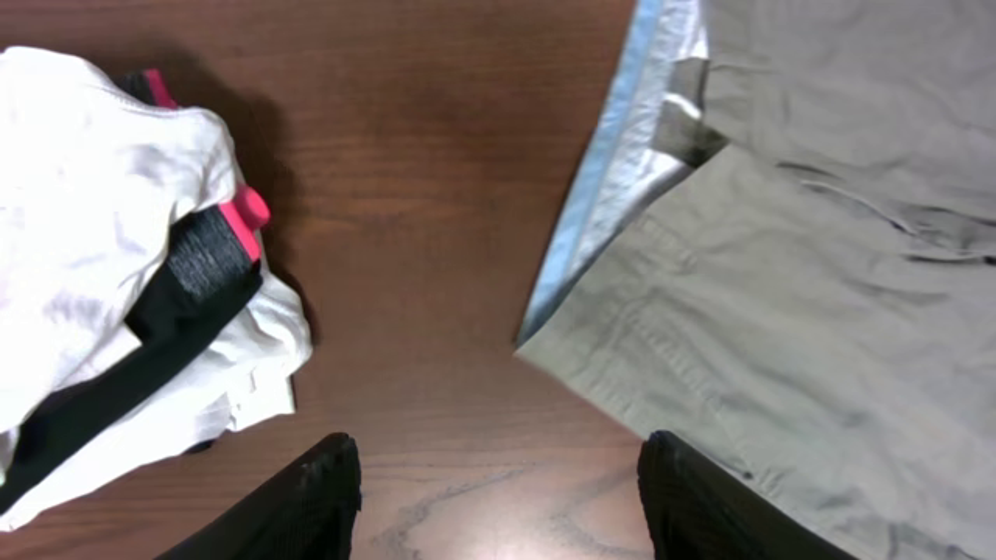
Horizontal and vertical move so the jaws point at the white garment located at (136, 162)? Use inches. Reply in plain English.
7.2in left and 0.6in up should do it.
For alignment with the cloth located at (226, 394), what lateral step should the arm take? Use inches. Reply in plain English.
Close to 6.6in left.
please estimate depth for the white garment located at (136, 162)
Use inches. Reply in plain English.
9.9in, roughly.
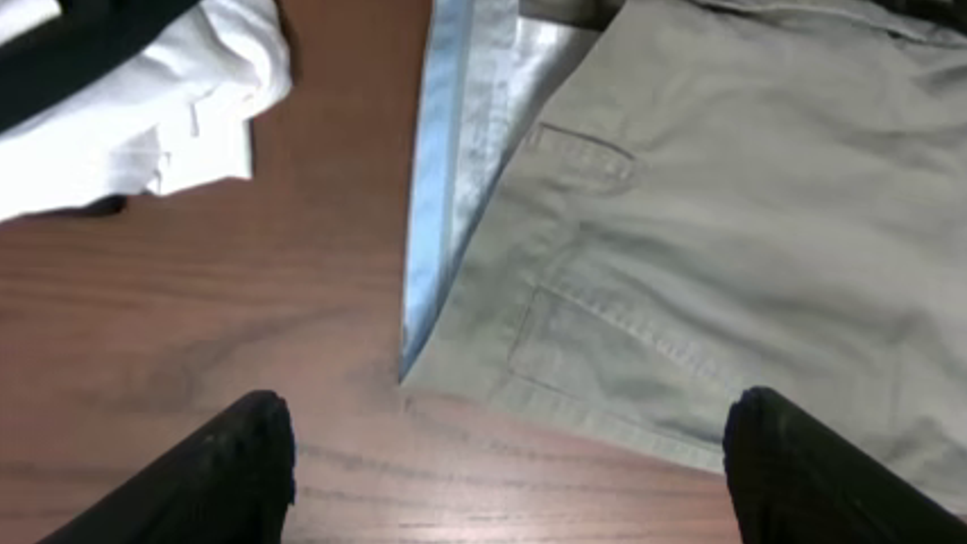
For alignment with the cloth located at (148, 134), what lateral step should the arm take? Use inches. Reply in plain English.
Close to 5.8in left.
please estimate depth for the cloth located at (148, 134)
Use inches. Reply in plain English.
11.6in, roughly.
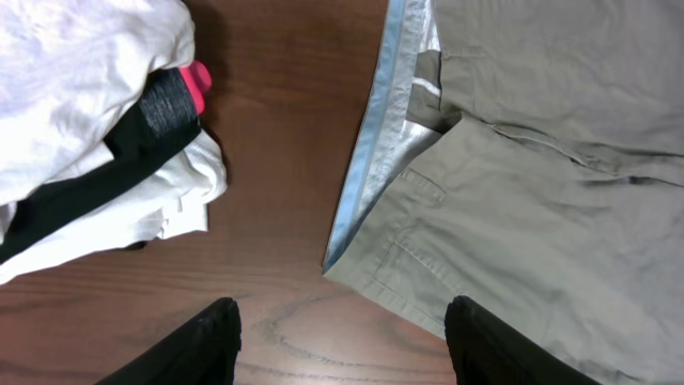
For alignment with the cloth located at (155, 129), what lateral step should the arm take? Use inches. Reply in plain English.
Close to 5.7in left.
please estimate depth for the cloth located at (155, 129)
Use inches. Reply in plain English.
10.3in, roughly.
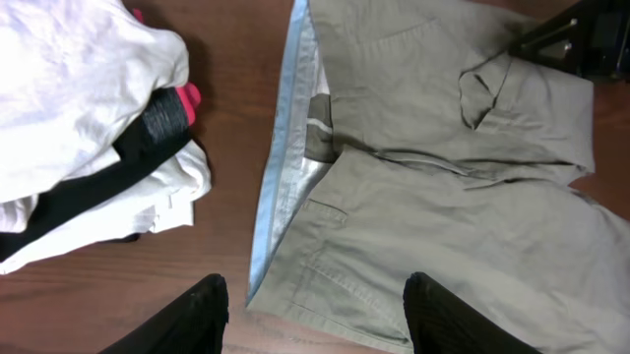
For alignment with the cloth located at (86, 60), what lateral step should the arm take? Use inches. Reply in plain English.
Close to 7.2in left.
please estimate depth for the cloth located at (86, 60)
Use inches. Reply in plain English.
9.8in, roughly.
